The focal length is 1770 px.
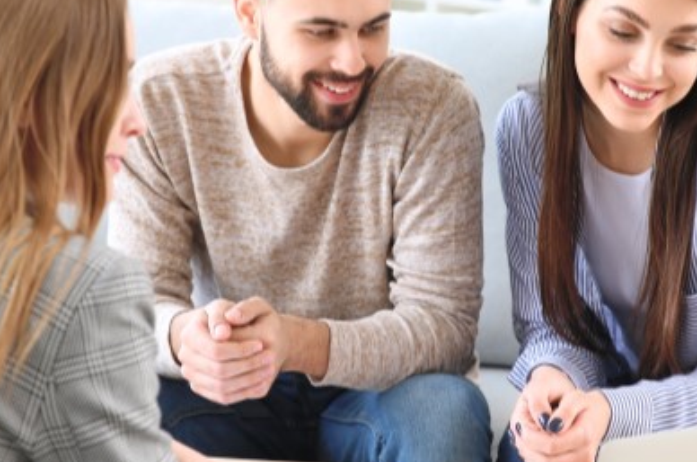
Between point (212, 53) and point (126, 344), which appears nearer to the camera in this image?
point (126, 344)

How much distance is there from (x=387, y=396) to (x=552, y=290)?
234mm

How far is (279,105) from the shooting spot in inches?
85.6

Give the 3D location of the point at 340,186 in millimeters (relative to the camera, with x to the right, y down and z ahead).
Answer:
(-10, -55, 2174)

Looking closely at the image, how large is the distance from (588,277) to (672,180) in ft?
0.56

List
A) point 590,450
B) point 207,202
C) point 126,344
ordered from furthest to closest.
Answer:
point 207,202, point 590,450, point 126,344

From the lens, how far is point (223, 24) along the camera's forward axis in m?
2.58

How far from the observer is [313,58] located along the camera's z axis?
6.90 ft

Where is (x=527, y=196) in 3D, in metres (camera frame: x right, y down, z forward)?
(0.22, -0.04, 2.14)

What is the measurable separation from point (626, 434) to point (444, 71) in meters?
0.55

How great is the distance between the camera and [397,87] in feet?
7.13

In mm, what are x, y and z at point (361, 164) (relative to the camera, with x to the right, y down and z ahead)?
(17, -82, 2167)

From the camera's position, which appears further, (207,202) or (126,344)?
(207,202)

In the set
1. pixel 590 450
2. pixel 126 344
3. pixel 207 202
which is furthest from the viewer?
pixel 207 202

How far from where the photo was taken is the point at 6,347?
1.25 m

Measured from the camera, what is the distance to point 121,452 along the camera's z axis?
1.30m

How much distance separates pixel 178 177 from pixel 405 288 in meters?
0.31

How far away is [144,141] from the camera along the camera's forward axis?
7.22 feet

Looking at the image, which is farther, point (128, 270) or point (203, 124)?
point (203, 124)

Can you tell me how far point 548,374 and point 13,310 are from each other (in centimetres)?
85

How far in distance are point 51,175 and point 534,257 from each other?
36.3 inches

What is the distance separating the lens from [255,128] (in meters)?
2.20

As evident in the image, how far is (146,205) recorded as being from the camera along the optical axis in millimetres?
2187
